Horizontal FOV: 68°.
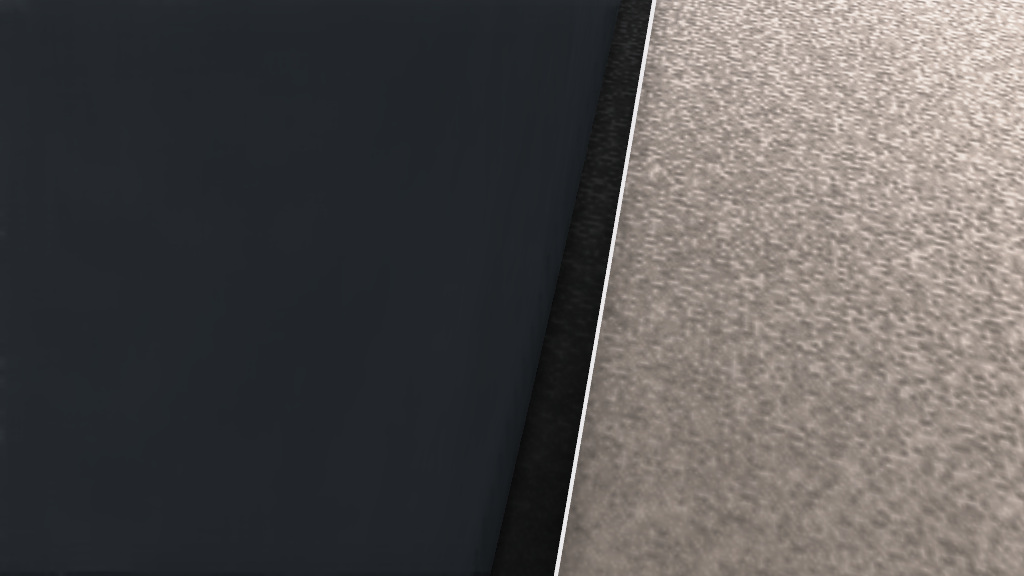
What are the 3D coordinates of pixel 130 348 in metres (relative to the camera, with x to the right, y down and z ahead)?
(-0.067, 0.011, 0.132)

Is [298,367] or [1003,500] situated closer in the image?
[298,367]

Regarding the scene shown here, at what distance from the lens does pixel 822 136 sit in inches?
56.77

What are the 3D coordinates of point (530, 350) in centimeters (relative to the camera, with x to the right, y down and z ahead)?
(2.3, 7.7, 93.4)

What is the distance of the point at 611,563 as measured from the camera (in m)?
0.92

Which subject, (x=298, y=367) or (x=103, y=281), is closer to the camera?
(x=103, y=281)

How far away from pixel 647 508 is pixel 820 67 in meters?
1.08

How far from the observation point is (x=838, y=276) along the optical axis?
1218mm

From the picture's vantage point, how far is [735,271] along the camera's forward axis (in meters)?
1.22

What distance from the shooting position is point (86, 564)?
0.13 meters

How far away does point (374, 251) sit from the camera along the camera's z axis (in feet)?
0.85

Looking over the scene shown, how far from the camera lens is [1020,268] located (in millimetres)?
1233

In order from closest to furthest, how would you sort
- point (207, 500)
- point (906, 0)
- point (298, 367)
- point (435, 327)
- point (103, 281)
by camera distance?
point (103, 281) < point (207, 500) < point (298, 367) < point (435, 327) < point (906, 0)

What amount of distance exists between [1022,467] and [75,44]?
120.0 cm

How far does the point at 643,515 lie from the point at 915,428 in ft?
1.35

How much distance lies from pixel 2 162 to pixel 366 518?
236 millimetres

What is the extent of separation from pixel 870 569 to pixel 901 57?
1.16m

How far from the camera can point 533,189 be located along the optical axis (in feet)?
2.23

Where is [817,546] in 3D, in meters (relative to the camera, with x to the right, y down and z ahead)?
(0.380, 0.321, 0.937)

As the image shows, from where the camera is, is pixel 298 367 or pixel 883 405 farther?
pixel 883 405

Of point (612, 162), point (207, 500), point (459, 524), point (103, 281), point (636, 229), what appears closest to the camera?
point (103, 281)

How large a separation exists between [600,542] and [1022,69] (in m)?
1.40

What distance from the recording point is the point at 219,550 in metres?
0.18
